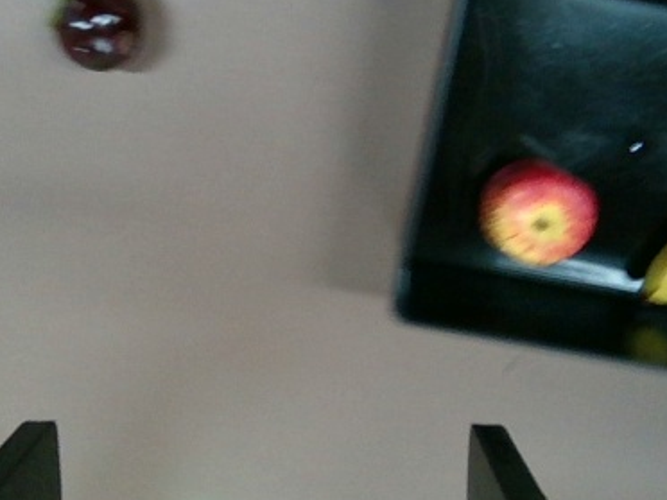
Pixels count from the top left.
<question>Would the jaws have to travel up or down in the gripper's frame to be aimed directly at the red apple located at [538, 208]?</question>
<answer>Shift up.</answer>
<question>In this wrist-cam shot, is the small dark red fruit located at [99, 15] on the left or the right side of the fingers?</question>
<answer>Easy: left.</answer>
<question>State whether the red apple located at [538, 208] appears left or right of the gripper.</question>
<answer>Should be right.</answer>
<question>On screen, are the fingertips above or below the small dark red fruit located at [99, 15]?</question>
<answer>The fingertips appear below the small dark red fruit located at [99, 15] in the picture.</answer>
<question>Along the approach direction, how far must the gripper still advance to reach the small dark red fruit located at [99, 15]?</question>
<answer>30.4 centimetres ahead.</answer>
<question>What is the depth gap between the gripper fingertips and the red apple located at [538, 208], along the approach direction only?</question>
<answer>28.8 centimetres in the pointing direction.</answer>
